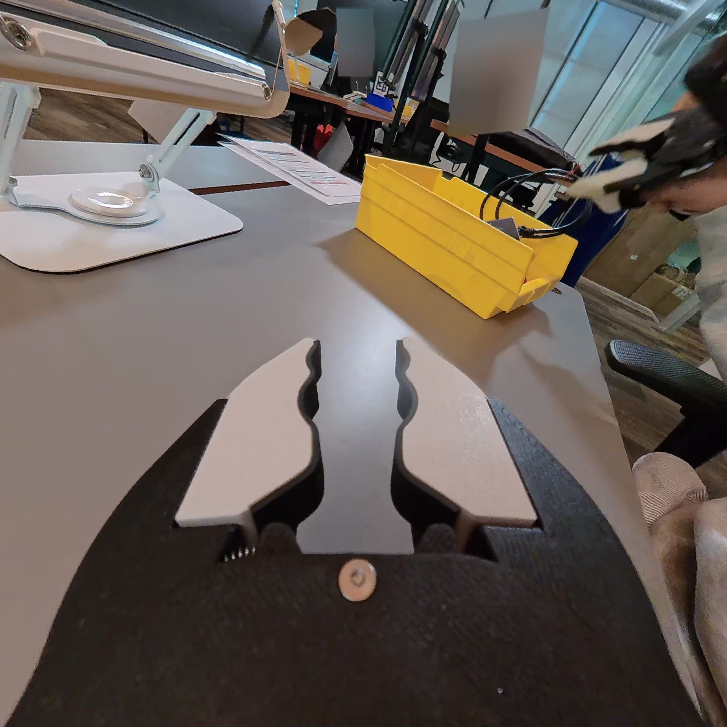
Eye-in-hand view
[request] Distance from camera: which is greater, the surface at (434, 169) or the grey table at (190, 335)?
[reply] surface at (434, 169)
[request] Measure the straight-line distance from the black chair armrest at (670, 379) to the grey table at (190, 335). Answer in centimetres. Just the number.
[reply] 53
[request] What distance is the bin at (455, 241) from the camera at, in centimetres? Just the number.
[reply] 41
